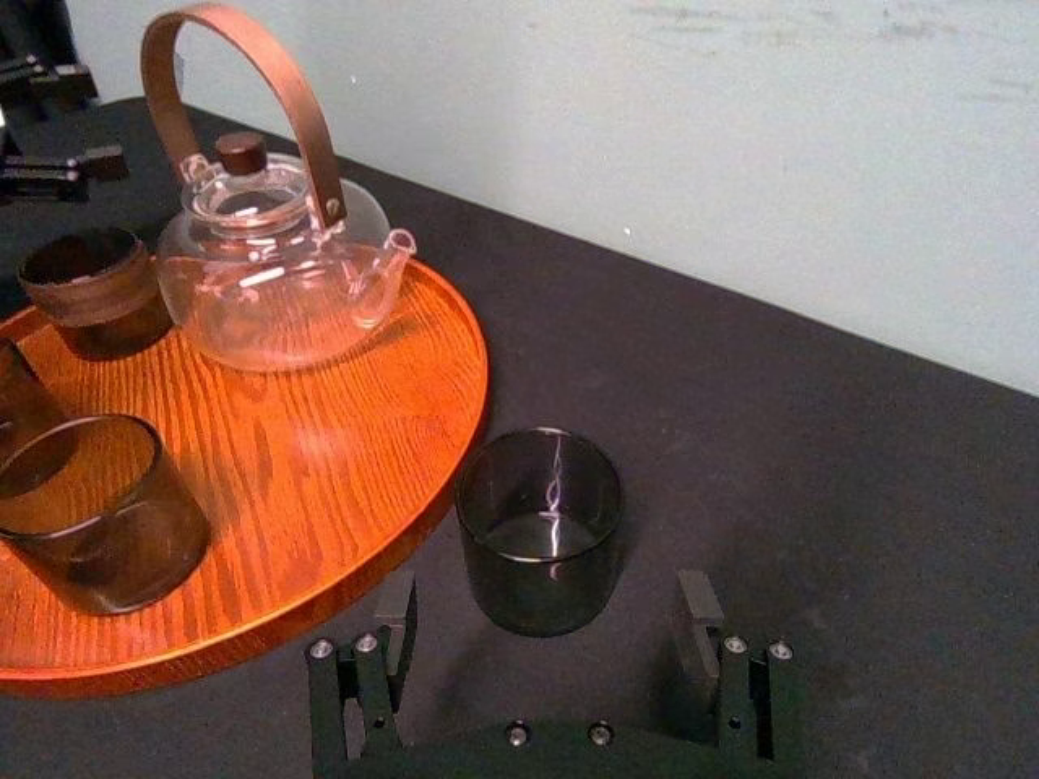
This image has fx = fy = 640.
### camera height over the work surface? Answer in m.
It's 0.251 m up.

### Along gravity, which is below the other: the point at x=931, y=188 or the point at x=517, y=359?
It's the point at x=517, y=359.

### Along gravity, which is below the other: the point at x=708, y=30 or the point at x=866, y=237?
The point at x=866, y=237 is lower.

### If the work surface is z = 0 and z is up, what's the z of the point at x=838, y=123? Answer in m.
It's 0.119 m up.

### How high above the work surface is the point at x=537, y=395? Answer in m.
Its height is 0.000 m.

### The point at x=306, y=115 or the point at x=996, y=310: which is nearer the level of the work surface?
It's the point at x=996, y=310.

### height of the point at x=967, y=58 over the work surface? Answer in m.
It's 0.158 m up.

